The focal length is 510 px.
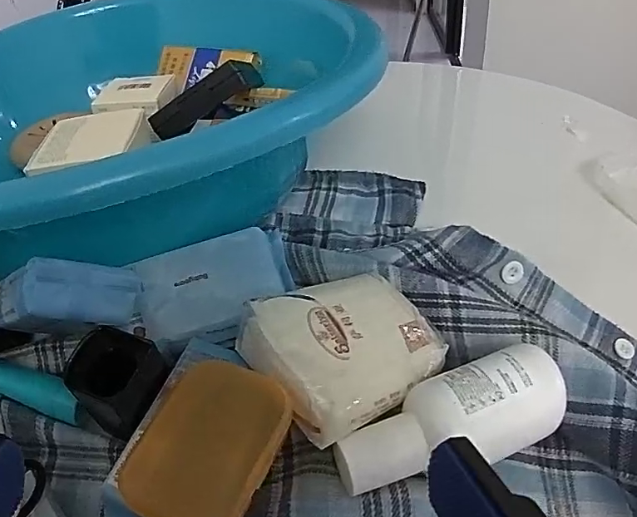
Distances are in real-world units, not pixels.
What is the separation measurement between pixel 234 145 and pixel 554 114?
365 millimetres

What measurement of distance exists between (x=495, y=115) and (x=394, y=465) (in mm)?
334

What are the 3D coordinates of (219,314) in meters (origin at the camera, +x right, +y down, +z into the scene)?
(-0.041, 0.023, 0.209)

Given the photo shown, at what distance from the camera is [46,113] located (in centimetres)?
37.9

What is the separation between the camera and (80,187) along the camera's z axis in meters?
0.15

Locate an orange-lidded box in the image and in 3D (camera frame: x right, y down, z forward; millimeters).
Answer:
[199,463], at (-36, 64, 147)

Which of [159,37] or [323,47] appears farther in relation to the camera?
[159,37]

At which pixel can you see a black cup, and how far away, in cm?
(116, 376), 18.3 cm

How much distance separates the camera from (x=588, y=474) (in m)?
0.18

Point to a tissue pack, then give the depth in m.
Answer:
(340, 346), 0.185 m

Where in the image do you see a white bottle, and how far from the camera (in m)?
[473,405], 0.166 m

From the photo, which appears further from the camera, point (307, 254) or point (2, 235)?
point (307, 254)

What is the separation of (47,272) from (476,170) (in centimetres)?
28.5

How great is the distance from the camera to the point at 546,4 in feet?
4.22

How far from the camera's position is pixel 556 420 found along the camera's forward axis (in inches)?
6.84

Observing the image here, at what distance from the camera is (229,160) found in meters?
0.17

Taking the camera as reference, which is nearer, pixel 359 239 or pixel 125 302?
pixel 125 302

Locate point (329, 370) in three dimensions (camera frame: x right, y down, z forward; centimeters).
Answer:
(0.4, 3.9, 17.6)

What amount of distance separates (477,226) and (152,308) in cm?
19.7

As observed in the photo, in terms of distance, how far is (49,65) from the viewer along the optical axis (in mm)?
375

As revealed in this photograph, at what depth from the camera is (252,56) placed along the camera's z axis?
0.37 metres

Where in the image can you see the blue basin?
(91, 222)
